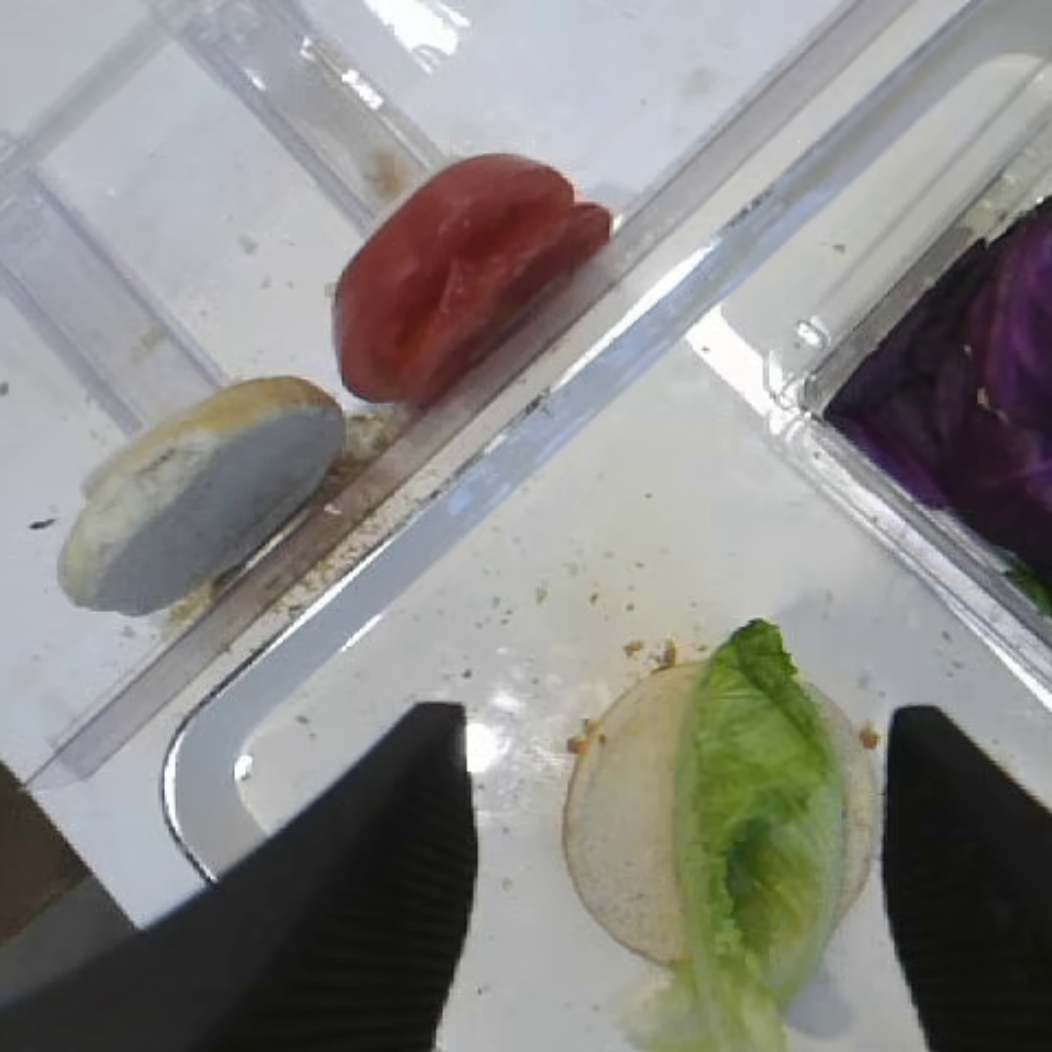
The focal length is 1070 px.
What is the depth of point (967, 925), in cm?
9.1
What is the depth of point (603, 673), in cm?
33.5
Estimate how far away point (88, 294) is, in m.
0.36
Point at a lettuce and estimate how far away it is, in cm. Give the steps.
Position in the image: (759, 794)
Edges: (675, 830), (841, 859)
Apparent span = √((841 - 675)² + (859 - 830)²) = 169 px
Real span ≈ 4.6 cm
Distance = focal length × real span / apparent span = 1070 × 4.6 / 169 = 29.1 cm
